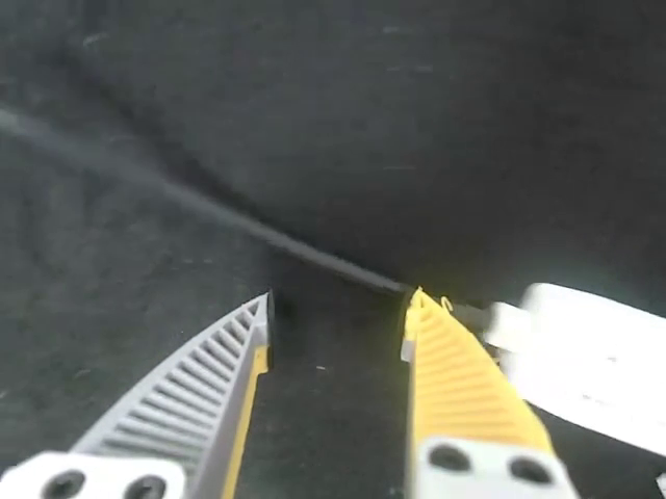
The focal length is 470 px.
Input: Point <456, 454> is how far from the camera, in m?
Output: 0.08 meters
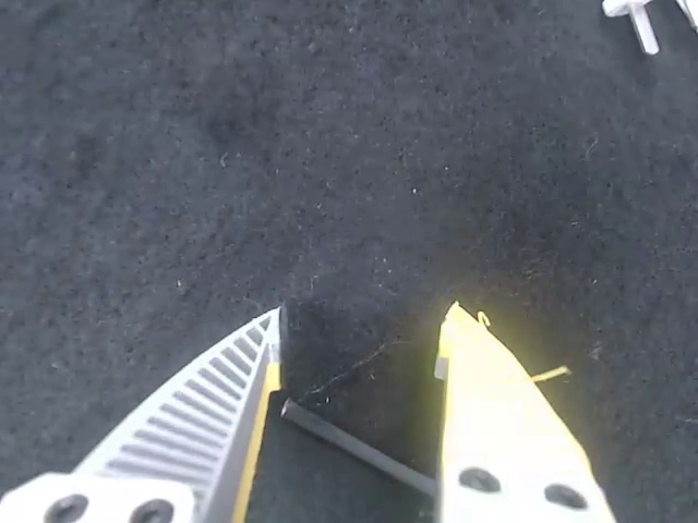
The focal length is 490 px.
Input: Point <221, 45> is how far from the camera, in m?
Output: 0.12 meters
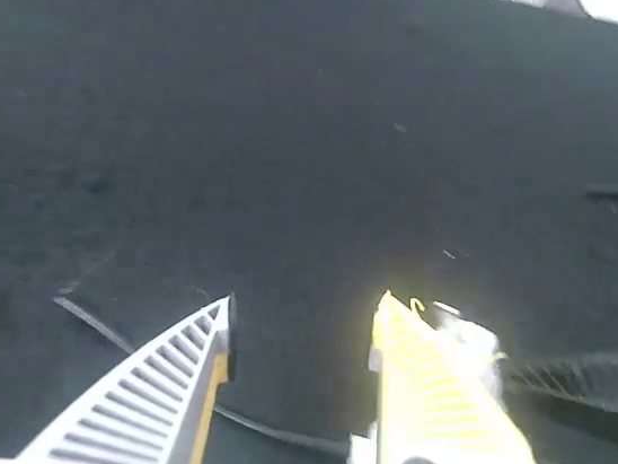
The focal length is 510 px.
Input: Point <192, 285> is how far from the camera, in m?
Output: 0.23 meters
